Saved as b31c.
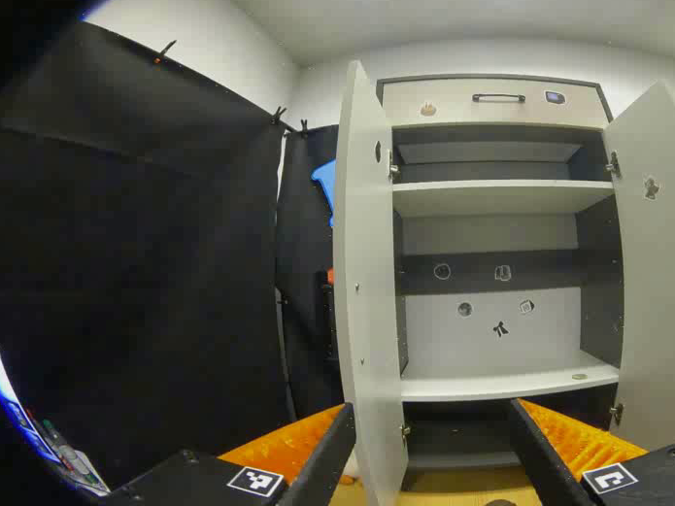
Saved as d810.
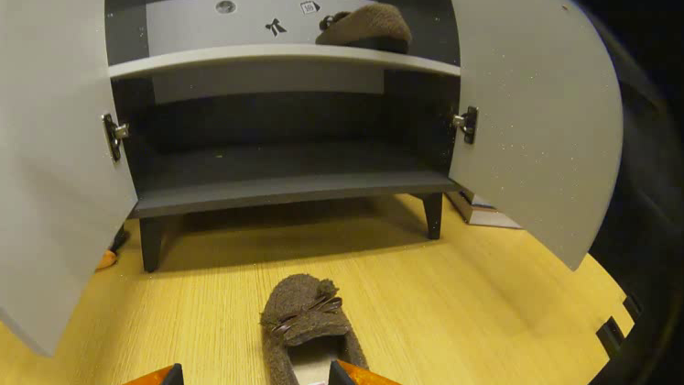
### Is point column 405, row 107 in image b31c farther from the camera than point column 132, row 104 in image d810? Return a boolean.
True

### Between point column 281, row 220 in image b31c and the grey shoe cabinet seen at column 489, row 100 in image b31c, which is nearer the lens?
The grey shoe cabinet seen at column 489, row 100 in image b31c.

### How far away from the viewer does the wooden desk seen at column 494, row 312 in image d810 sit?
33.9 centimetres.

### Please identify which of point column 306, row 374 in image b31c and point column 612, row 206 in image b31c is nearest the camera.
Point column 612, row 206 in image b31c.

